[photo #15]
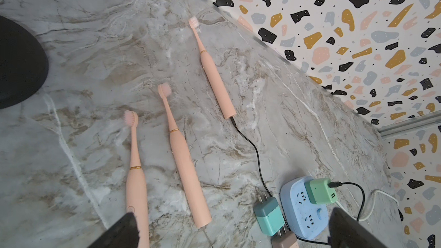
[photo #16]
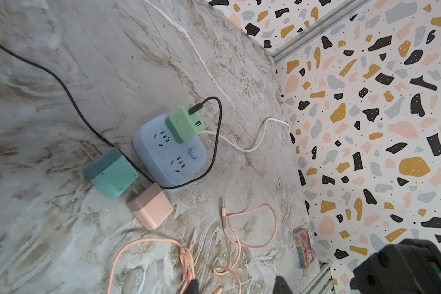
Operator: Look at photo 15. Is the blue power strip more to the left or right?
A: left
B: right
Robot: B: right
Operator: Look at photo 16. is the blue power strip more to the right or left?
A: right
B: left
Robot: B: left
